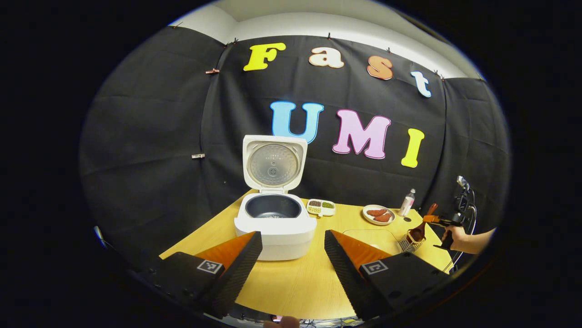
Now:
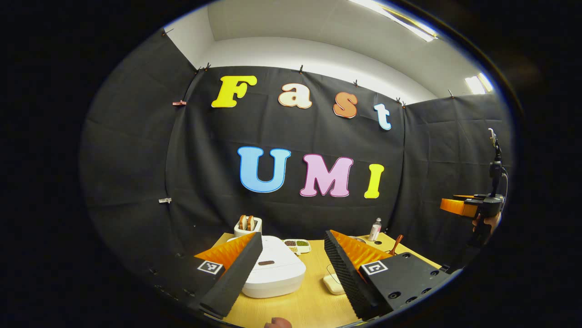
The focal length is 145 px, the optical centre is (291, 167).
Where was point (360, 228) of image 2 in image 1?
[392, 199]
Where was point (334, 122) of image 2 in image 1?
[369, 82]
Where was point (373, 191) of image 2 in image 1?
[411, 159]
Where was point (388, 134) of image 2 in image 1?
[429, 102]
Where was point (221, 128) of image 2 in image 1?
[254, 87]
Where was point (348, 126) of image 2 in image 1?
[384, 87]
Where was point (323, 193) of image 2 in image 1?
[357, 151]
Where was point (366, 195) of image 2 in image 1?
[404, 162]
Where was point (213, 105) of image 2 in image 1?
[244, 69]
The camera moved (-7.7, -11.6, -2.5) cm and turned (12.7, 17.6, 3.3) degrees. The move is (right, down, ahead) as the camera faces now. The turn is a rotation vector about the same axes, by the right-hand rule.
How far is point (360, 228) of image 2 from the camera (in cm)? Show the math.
In image 1: (392, 199)
Lens distortion: too large to triangulate
Depth by eye ≈ 94.3 cm
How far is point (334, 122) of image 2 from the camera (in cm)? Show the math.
In image 1: (369, 82)
Lens distortion: too large to triangulate
Depth by eye ≈ 93.5 cm
